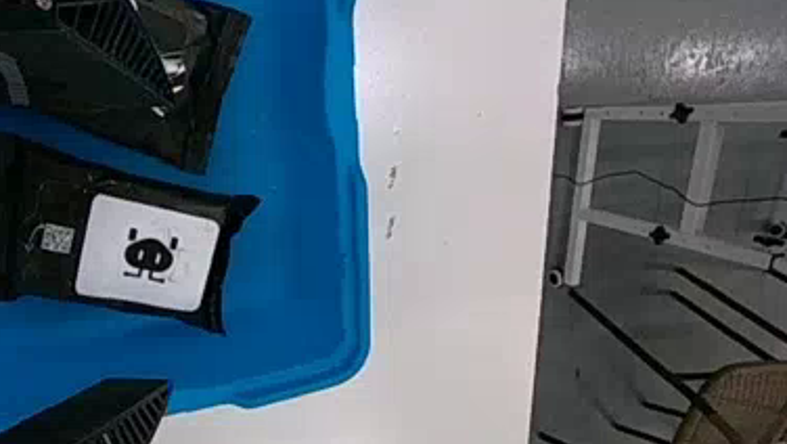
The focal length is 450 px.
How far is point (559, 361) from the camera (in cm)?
153.1
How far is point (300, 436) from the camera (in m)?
0.359
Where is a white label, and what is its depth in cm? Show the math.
Location: (149, 243)
Edges: (85, 243), (207, 271)
Apparent size = sqrt((207 - 85)**2 + (271 - 243)**2) = 125 px
Real size ~ 6.5 cm
Distance from the camera = focal length * real size / apparent size = 450 * 6.5 / 125 = 23.4 cm
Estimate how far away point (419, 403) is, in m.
0.387
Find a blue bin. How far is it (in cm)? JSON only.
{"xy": [42, 346], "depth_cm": 27.0}
